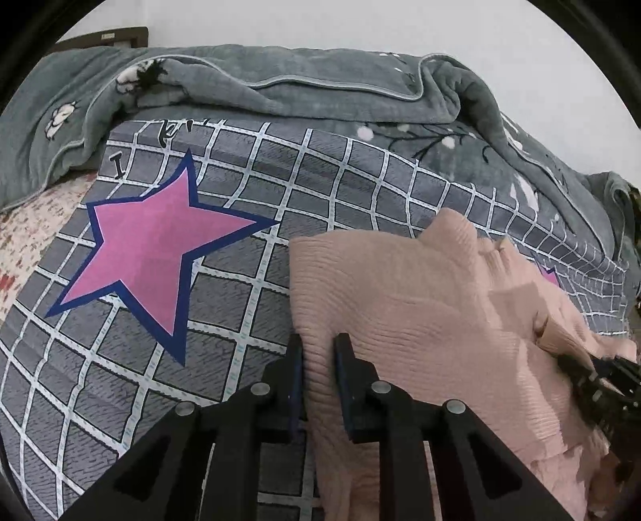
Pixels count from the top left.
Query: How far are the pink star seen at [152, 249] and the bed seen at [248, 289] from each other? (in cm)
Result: 7.8 cm
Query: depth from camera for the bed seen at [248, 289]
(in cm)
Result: 14.1 cm
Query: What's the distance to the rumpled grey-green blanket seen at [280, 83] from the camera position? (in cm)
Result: 21.1 cm
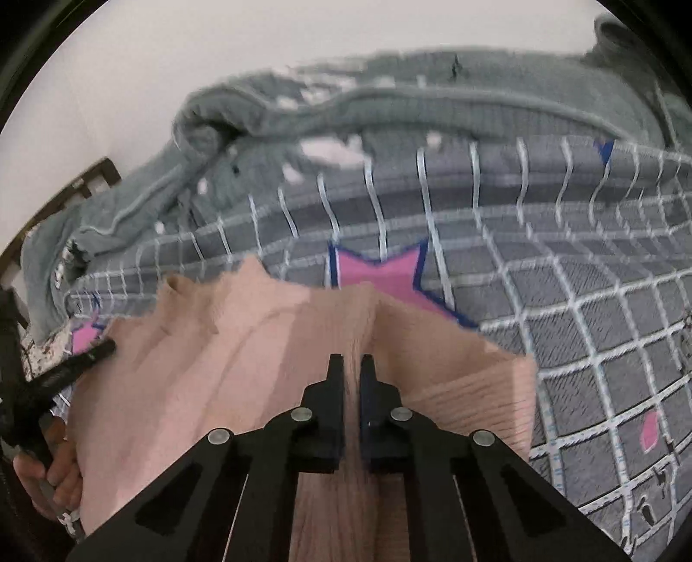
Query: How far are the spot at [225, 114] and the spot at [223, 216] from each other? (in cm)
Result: 13.0 cm
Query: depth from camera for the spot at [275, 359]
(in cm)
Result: 14.7 cm
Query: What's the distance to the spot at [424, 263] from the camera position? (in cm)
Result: 18.8 cm
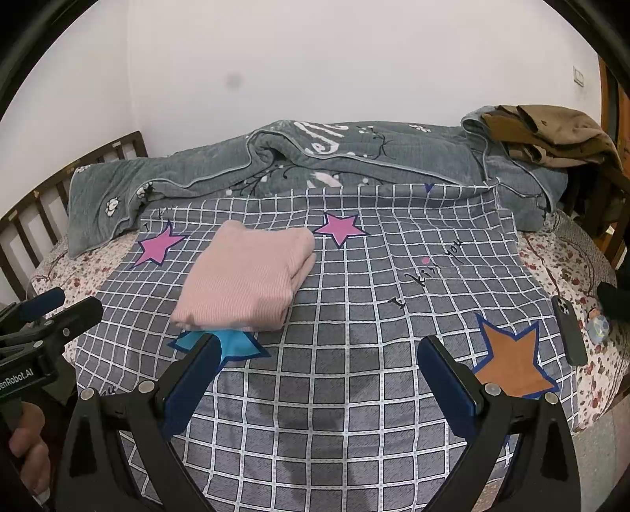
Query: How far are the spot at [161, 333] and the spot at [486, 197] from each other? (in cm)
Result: 76.9 cm
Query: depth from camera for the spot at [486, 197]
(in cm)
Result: 49.9 cm
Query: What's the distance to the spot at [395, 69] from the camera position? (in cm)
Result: 64.2 cm
